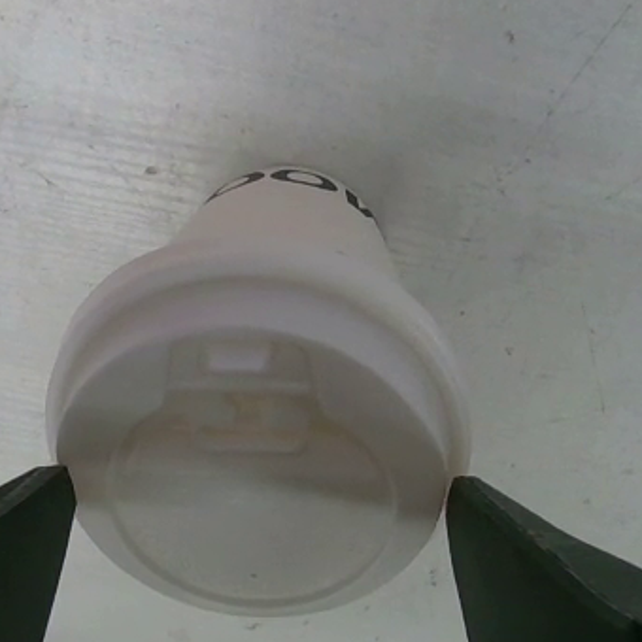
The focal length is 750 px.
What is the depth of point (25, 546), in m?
0.125
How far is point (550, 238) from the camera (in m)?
0.240
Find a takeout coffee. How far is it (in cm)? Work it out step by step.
Pixel: (257, 448)
Edges: (78, 516), (428, 312)
Apparent span = √((428 - 78)² + (516 - 312)²) = 405 px
Physical span ≈ 8.3 cm
Distance from the camera = focal length · physical span / apparent span = 750 · 8.3 / 405 = 15.4 cm
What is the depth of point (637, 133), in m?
0.221
